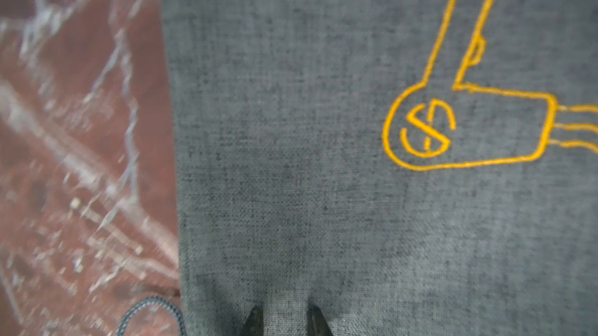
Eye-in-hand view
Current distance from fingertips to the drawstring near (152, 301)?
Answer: 6.2 centimeters
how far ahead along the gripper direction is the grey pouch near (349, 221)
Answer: 0.8 centimeters
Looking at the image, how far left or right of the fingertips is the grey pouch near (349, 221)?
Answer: Right by 2.4 centimeters
